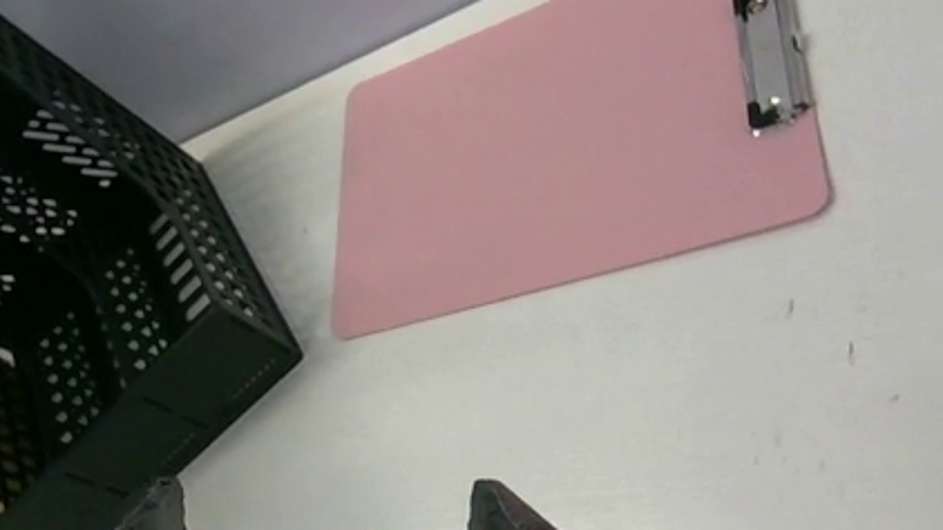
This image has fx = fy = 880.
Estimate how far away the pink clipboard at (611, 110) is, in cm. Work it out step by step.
True size ≈ 30.4 cm
Endpoints: (342, 181), (803, 60)
Size in pixels = √((803 − 342)² + (181 − 60)²) = 477 px
Depth = focal length × true size / size in pixels = 880 × 30.4 / 477 = 56.1 cm
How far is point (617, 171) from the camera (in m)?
0.510
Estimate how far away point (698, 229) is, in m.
0.468
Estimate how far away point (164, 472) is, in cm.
64.1
